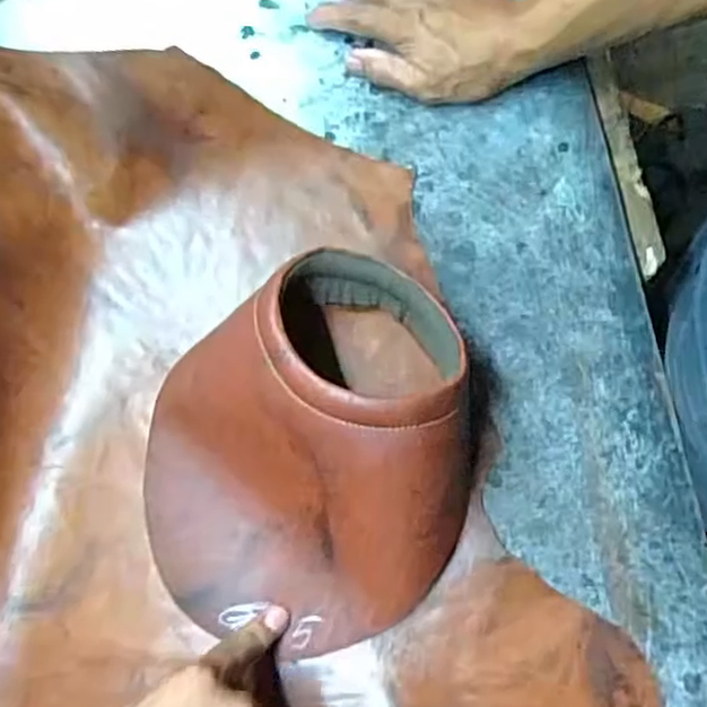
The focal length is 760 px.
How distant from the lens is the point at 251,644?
414 millimetres

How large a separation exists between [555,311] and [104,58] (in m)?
0.316

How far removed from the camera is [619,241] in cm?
47.7

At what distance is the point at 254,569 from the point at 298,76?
0.335m

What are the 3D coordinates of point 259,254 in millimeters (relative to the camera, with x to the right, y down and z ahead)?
(-62, -66, 509)

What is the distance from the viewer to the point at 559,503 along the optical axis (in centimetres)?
44.3

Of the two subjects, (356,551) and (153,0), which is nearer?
(356,551)

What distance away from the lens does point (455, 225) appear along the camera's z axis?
49.8cm

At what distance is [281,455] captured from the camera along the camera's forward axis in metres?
0.425

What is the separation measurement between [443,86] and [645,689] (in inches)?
15.03

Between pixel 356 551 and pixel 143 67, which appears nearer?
pixel 356 551

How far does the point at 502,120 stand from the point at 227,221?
19.8 centimetres

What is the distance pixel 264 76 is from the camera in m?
0.544

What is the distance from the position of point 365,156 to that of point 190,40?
168mm

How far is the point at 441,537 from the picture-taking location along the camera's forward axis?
41.8 centimetres

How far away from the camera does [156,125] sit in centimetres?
48.9

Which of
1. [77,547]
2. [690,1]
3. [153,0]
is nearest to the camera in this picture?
[690,1]

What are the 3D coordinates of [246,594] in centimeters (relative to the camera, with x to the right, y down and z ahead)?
(-5.9, 13.5, 44.2)

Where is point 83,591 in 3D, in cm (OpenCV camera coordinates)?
(-15.4, 13.5, 45.6)

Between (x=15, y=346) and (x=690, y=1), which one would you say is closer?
(x=690, y=1)

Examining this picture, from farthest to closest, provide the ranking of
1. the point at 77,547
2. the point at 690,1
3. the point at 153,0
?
the point at 153,0 > the point at 77,547 > the point at 690,1

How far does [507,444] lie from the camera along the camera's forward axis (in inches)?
17.95

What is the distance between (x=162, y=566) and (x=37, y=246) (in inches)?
8.14
